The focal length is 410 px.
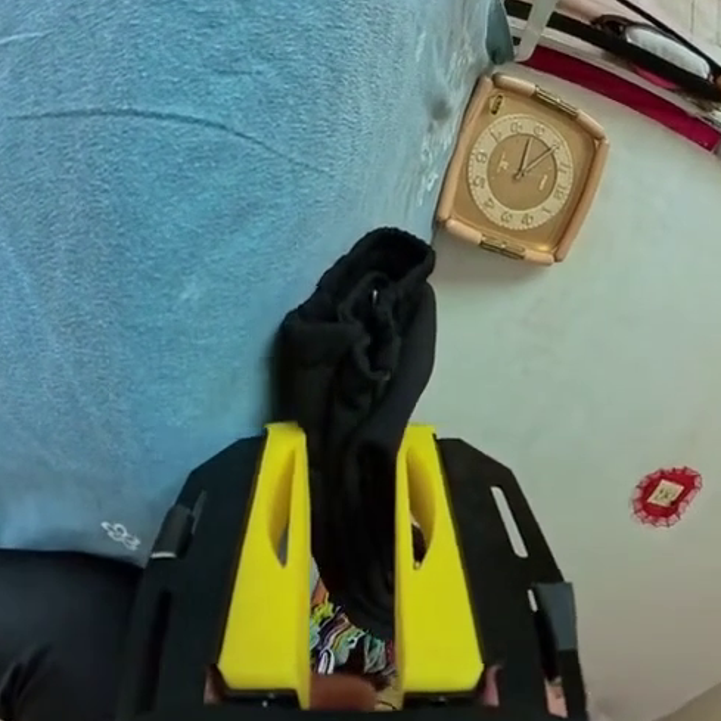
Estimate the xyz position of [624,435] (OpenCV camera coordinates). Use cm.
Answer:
(92.1, 22.6, 125.9)

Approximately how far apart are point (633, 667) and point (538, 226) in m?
2.520

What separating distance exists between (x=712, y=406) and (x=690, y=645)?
162.8 centimetres

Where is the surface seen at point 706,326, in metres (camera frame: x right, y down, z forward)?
(1.098, -0.160, 1.063)

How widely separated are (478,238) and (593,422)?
750 millimetres

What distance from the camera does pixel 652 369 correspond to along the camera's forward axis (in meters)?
1.159

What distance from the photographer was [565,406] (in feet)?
4.215

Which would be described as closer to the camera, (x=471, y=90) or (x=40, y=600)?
(x=40, y=600)

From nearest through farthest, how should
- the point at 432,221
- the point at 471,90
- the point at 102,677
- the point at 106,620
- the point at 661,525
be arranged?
the point at 102,677 → the point at 106,620 → the point at 471,90 → the point at 432,221 → the point at 661,525

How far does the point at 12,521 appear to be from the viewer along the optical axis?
234 mm

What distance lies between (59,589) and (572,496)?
161.2 cm

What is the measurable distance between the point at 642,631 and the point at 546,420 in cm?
149.3

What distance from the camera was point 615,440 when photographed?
4.181 feet

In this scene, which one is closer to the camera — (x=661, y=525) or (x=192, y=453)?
(x=192, y=453)

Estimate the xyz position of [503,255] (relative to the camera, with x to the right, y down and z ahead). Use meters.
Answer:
(0.412, -0.313, 1.163)

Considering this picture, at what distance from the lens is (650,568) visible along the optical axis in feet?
4.692

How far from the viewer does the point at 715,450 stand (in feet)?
3.854

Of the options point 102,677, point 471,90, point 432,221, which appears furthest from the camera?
point 432,221

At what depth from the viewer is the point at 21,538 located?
24.4 centimetres

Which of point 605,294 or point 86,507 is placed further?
point 605,294

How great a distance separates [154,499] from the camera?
18.6 centimetres

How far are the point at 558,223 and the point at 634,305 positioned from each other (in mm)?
360

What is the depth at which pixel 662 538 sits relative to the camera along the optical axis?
135.8 cm
